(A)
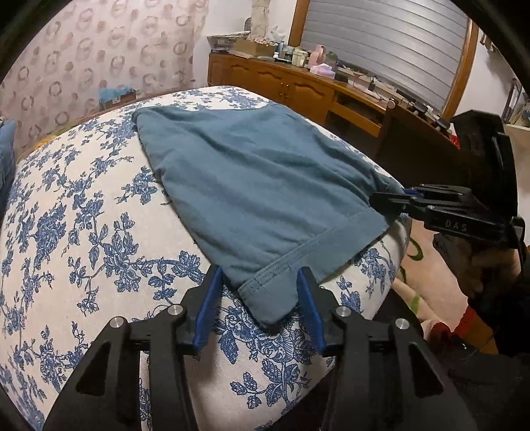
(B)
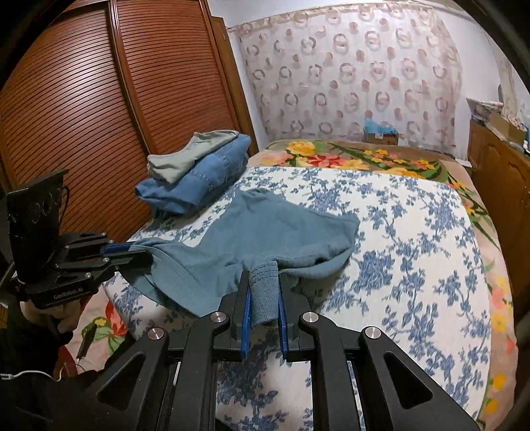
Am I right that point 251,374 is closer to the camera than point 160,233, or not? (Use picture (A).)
yes
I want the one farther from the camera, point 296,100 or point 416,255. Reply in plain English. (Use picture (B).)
It's point 296,100.
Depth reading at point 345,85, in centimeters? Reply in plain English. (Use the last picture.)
156.9cm from the camera.
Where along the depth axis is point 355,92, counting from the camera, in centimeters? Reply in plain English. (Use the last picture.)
Roughly 156.7cm.
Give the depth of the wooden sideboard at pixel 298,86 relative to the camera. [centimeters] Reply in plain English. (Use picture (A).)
120.4cm.
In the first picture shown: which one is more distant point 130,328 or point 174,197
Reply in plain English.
Farther: point 174,197
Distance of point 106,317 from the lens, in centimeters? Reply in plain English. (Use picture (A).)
About 9.8cm.
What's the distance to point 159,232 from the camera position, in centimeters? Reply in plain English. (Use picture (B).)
About 44.3cm.
